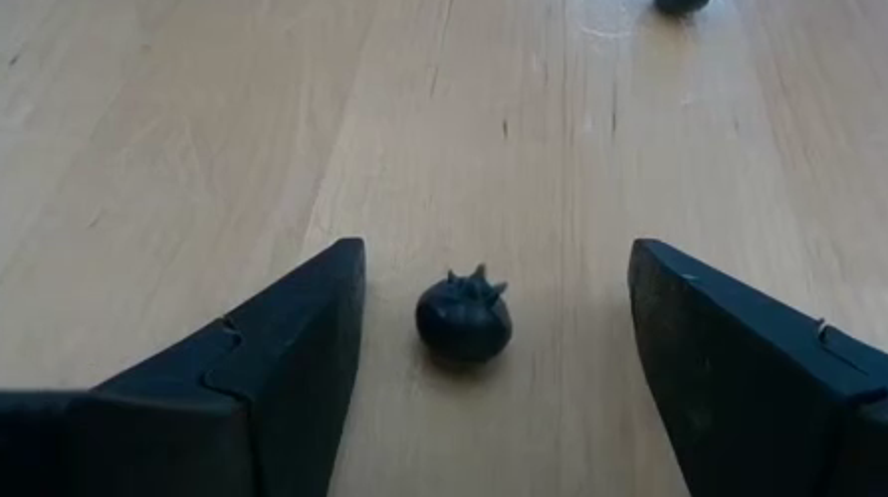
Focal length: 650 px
the small dark berry target offset from fingertips = left: 0 cm, down: 0 cm, back: 1 cm
